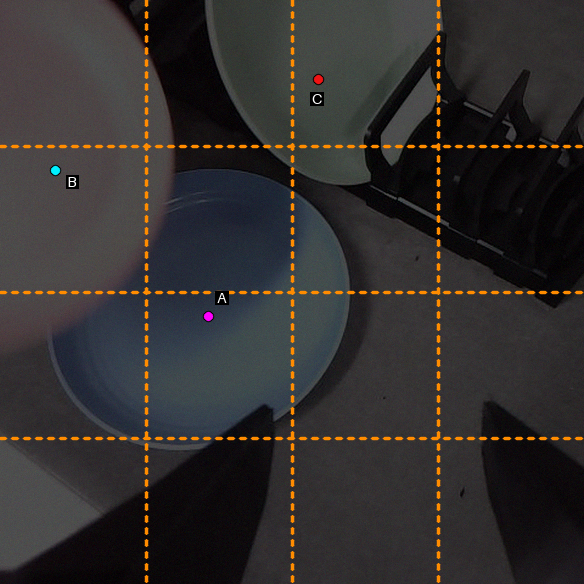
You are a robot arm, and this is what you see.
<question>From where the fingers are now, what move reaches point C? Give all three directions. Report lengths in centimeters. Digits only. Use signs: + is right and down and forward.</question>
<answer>-4.0, -7.0, +31.2</answer>
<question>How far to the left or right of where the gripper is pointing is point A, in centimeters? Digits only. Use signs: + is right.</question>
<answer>-11.6</answer>
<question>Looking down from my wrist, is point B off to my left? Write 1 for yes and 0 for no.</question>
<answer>1</answer>
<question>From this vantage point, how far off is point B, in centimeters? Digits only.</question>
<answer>27.9</answer>
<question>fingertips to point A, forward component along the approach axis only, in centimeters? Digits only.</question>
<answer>24.7</answer>
